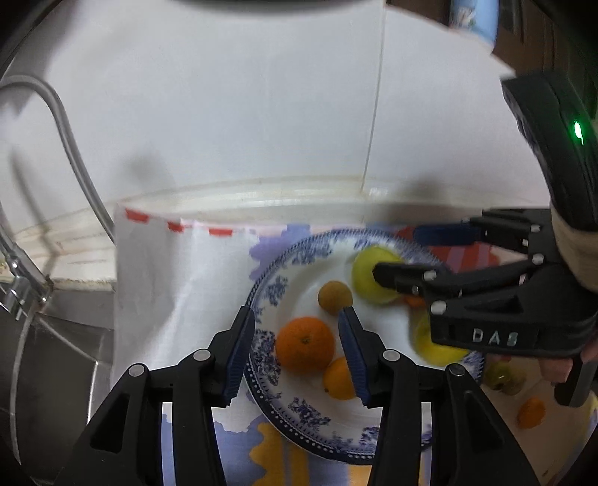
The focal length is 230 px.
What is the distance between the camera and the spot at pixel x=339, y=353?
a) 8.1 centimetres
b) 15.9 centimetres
b) 15.9 centimetres
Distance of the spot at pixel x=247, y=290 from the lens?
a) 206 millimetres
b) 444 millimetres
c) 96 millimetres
a) 206 millimetres
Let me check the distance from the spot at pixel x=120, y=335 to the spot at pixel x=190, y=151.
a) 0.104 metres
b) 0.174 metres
b) 0.174 metres
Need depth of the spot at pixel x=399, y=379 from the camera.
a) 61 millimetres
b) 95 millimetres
a) 61 millimetres
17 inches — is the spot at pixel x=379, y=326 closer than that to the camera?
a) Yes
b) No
a) Yes
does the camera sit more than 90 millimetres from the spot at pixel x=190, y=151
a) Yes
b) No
a) Yes
